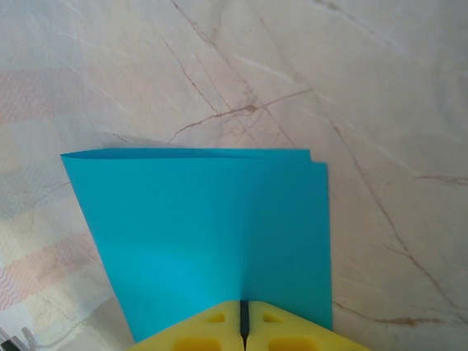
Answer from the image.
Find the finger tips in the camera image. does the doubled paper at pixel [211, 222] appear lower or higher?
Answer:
Higher
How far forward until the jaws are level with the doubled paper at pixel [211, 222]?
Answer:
0.3 in
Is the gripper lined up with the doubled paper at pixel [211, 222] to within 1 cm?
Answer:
No
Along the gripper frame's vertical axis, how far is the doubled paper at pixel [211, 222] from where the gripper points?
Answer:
1.1 in up
